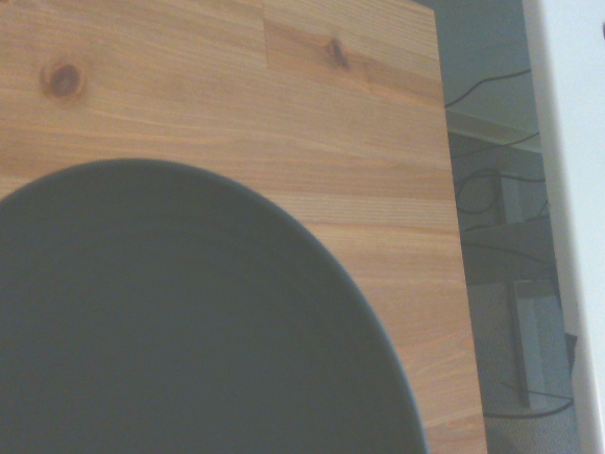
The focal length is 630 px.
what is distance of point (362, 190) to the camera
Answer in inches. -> About 17 inches
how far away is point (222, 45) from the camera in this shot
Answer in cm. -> About 36 centimeters
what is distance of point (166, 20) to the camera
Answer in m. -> About 0.34 meters
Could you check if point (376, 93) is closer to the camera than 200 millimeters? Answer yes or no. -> No
